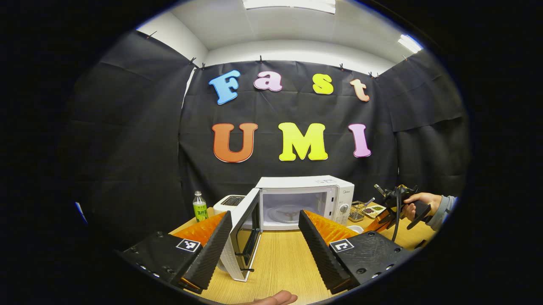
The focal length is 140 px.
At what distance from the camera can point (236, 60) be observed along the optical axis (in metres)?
0.93

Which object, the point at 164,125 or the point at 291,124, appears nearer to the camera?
the point at 164,125

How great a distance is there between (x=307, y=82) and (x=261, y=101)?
1.403ft

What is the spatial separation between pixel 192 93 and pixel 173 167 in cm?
64.7

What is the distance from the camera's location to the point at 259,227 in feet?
1.57

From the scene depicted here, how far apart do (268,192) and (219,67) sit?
1.18 metres

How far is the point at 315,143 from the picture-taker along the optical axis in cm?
88.2

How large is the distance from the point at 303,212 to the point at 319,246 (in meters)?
0.07

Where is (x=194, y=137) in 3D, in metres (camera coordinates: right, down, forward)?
(-0.501, -0.134, 0.812)

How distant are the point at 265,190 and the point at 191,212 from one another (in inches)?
27.69

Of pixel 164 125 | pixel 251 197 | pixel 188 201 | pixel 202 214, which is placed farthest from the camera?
pixel 188 201

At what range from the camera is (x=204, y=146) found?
2.696 ft

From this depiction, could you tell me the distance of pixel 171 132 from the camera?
706mm

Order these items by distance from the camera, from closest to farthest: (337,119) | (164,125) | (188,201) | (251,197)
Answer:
(251,197), (164,125), (188,201), (337,119)

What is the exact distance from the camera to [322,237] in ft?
0.27

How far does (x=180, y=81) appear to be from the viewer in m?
0.70

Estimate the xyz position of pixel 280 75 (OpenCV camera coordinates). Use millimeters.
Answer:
(93, -733, 932)

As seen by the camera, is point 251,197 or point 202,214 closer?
point 251,197

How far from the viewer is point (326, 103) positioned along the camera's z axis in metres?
0.91

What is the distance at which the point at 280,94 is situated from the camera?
91.8 centimetres

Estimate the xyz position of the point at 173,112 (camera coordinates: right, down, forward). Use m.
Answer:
(-0.640, -0.317, 0.704)

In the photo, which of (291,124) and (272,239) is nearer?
(272,239)

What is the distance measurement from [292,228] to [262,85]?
106.1 cm
